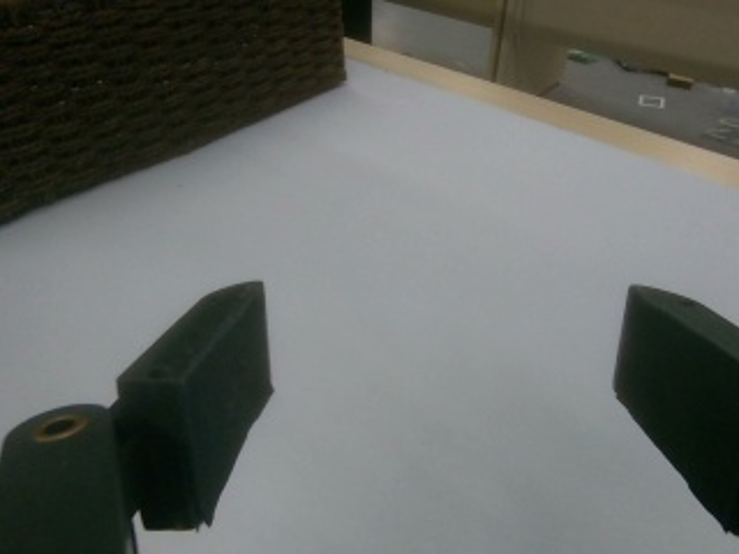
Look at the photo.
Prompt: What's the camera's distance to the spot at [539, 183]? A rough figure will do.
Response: Approx. 359 millimetres.

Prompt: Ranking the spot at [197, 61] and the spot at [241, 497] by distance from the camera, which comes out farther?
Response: The spot at [197, 61].

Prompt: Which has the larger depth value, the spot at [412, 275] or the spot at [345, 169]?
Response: The spot at [345, 169].

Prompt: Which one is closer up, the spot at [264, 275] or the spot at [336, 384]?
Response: The spot at [336, 384].

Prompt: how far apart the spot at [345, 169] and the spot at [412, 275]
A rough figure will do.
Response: Approx. 127 millimetres.

